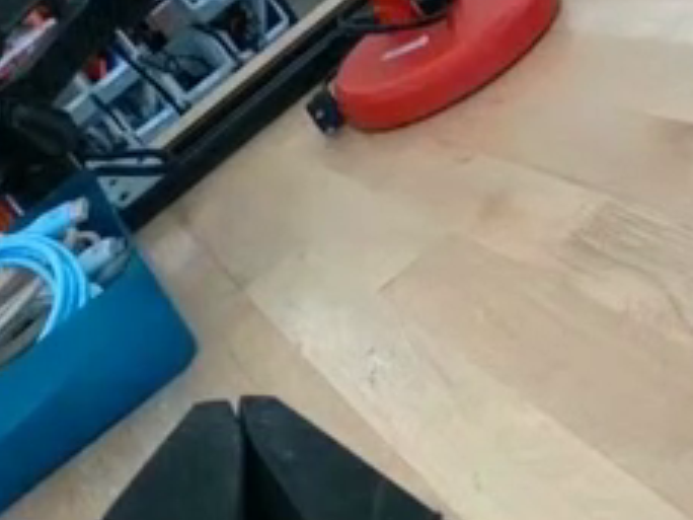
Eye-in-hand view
between the spot at pixel <335, 402> and the spot at pixel <232, 47> which is further from camera
=> The spot at pixel <232, 47>
what is distance of the spot at pixel <314, 65> to the camera
=> 30.4 inches
By what amount is the spot at pixel <95, 281> deeper than the spot at pixel <569, 196>?
=> 4.0 inches
Find the depth of the spot at pixel <688, 463>.
=> 12.4 inches
